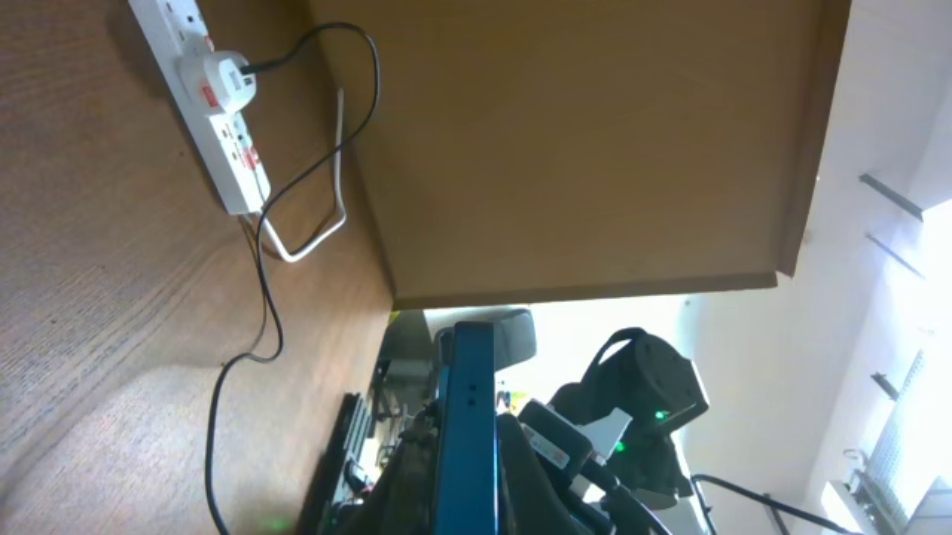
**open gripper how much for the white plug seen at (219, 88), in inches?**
2.5 inches

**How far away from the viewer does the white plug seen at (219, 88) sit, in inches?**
16.3 inches

